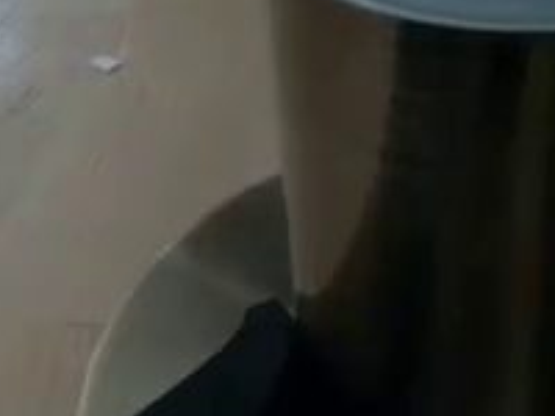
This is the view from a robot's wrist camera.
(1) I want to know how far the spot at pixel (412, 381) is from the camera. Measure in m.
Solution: Approximately 0.09 m.
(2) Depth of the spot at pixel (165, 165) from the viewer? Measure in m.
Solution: 0.17 m, roughly.
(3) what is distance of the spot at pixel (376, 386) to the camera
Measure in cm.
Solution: The camera is 9 cm from the spot at pixel (376, 386).
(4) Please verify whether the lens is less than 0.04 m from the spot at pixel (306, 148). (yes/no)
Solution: No.
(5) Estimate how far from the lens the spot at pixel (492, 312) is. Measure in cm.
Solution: 8 cm.
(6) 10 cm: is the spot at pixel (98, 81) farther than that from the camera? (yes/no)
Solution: Yes.
